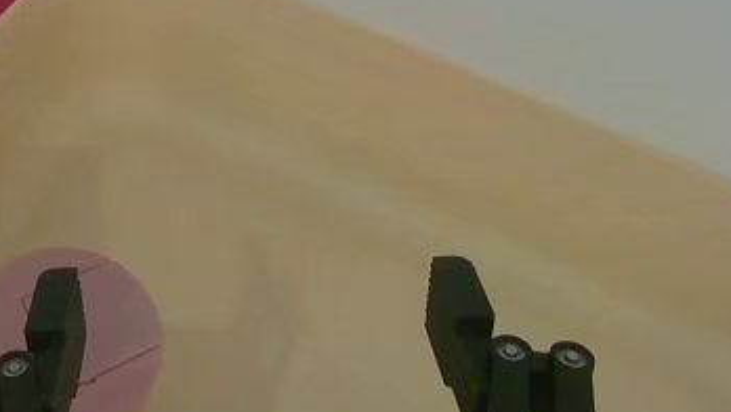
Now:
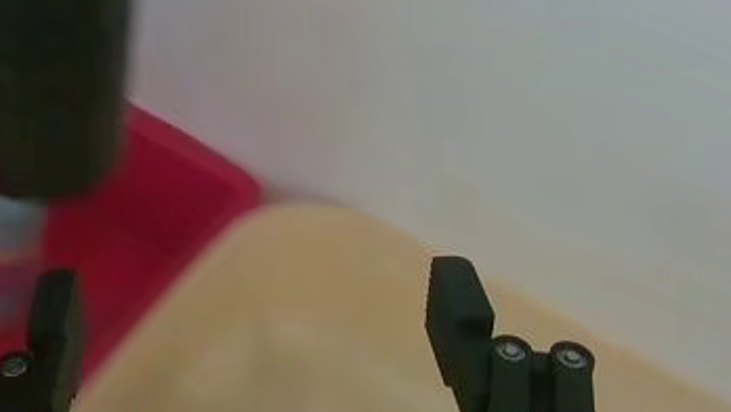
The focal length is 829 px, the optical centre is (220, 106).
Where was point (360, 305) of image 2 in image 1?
[206, 66]
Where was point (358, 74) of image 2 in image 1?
out of view
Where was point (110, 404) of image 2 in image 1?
out of view
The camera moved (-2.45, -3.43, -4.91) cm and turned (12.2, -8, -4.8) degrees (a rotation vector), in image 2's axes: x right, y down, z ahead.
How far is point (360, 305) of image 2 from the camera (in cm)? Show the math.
In image 1: (206, 66)
Lens distortion: small
Corrected for the turn = (206, 66) rotated by (-12.2, 8, 4.8) degrees = (319, 248)
Parallax in y = 248 − 305 = -57 px
Pixels from centre = 248 − 106 = 142 px
Depth = (focal length × move down − pixels from centre × move ahead) ÷ parallax = (829 × (-3.43) − 142 × (-4.91)) ÷ (-57) = (-2843.47 − (-697.22)) ÷ (-57) = -2146.25 ÷ (-57) = 37.7 cm
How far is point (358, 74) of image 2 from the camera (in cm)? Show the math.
In image 1: out of view, so can't triangulate
Estimated depth ≈ 33.7 cm
